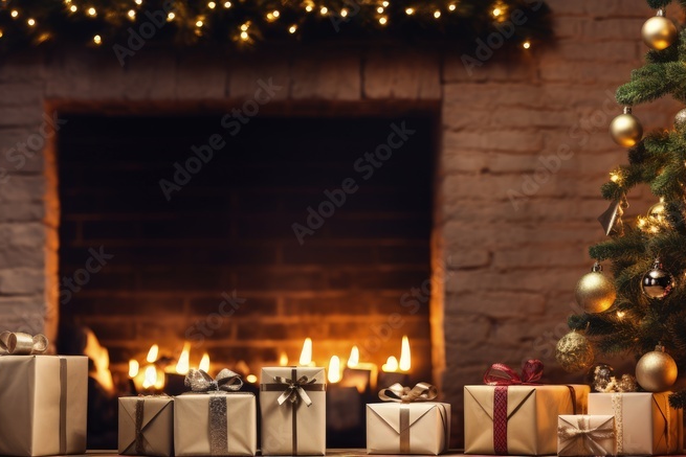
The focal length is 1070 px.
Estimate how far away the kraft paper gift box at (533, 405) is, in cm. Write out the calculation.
Endpoints: (463, 406), (587, 407)
Actual size ≈ 36.4 cm
Apparent size = √((587 - 463)² + (407 - 406)²) = 124 px
Distance from the camera = focal length × actual size / apparent size = 1070 × 36.4 / 124 = 314.1 cm
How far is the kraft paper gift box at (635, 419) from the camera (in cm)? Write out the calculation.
Endpoints: (588, 413), (682, 414)
Actual size ≈ 26.6 cm
Apparent size = √((682 - 588)² + (414 - 413)²) = 94 px
Distance from the camera = focal length × actual size / apparent size = 1070 × 26.6 / 94 = 302.8 cm
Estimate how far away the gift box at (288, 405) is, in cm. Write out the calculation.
Endpoints: (292, 366), (292, 455)
Actual size ≈ 26.0 cm
Apparent size = 455 - 366 = 89 px
Distance from the camera = focal length × actual size / apparent size = 1070 × 26.0 / 89 = 312.6 cm
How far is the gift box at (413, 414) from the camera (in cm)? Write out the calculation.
Endpoints: (365, 418), (451, 418)
Actual size ≈ 25.0 cm
Apparent size = 451 - 365 = 86 px
Distance from the camera = focal length × actual size / apparent size = 1070 × 25.0 / 86 = 311.0 cm
